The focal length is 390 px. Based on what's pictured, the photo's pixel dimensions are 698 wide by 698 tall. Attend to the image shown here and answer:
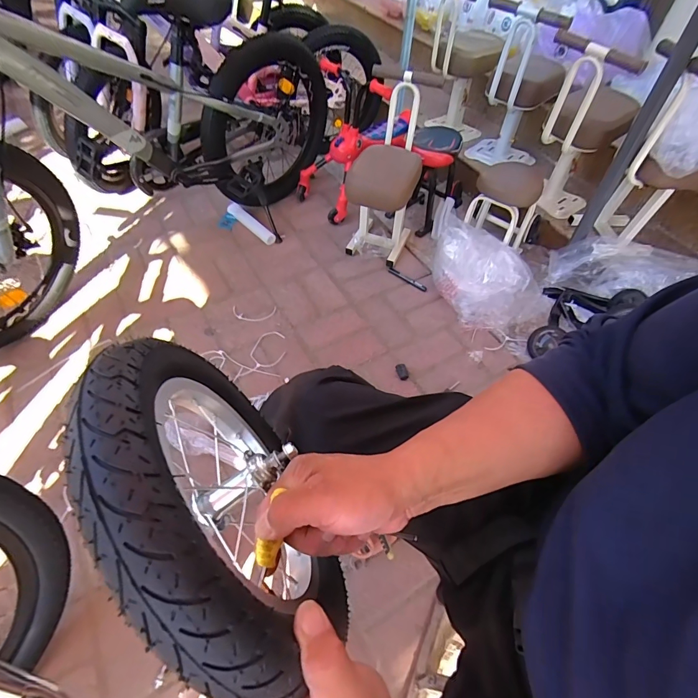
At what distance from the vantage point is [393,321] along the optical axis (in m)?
1.128

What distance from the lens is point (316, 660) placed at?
214mm

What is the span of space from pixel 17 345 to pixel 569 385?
126.5 cm

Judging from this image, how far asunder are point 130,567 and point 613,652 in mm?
275

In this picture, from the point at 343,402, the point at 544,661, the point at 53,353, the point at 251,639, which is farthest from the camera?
the point at 53,353

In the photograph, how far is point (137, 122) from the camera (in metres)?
1.309

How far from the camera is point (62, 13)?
1.173 metres

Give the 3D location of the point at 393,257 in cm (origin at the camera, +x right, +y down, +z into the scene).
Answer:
(14.8, -30.3, 128.0)

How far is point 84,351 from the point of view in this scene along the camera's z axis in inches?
39.67

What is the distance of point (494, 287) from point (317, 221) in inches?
26.01

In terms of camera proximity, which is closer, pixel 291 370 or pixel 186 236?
pixel 291 370

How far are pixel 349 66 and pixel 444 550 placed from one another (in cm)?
177.1

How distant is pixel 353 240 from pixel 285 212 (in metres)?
0.309

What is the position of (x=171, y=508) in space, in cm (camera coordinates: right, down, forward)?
(-9.1, 8.2, 19.8)

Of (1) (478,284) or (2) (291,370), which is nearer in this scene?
(2) (291,370)

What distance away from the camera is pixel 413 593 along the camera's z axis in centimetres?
73.1

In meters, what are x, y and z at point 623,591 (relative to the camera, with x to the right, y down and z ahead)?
(0.164, 0.144, 0.230)

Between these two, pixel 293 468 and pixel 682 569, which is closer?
pixel 682 569

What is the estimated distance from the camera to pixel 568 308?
3.721 ft

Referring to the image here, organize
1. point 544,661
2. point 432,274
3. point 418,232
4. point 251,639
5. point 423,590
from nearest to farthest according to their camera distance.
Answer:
point 251,639, point 544,661, point 423,590, point 432,274, point 418,232

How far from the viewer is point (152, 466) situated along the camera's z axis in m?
0.204

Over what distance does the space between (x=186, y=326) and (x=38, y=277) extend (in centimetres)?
38.5

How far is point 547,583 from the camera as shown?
0.925 ft
